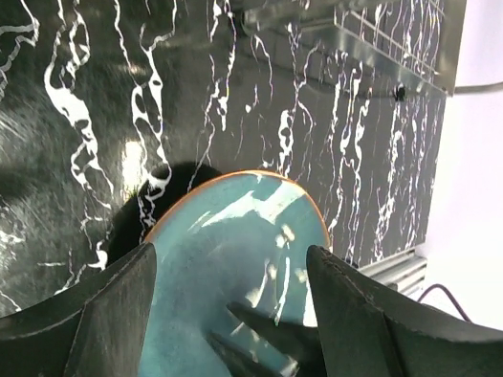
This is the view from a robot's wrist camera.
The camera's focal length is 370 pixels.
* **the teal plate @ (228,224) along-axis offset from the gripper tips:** 9.7 centimeters
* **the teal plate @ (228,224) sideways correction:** left 0.7 centimeters
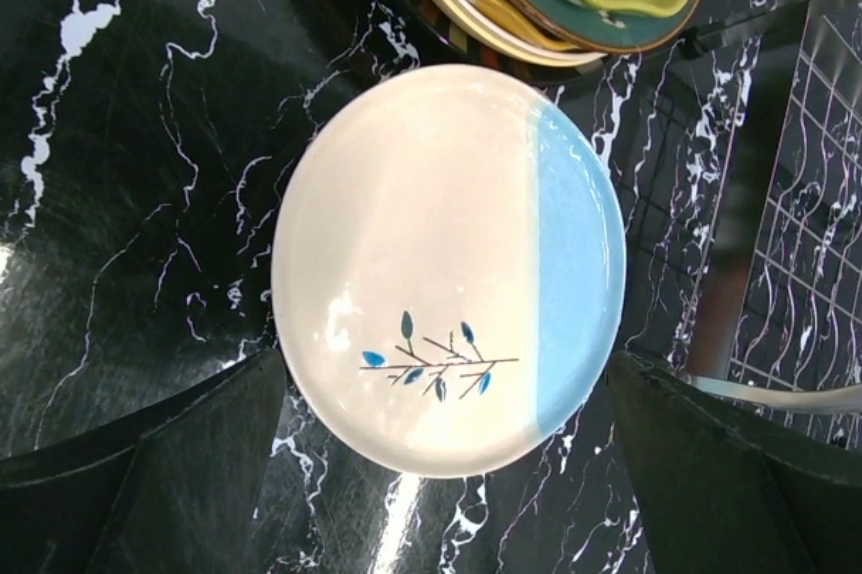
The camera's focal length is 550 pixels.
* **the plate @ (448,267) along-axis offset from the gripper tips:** 10.9 centimeters
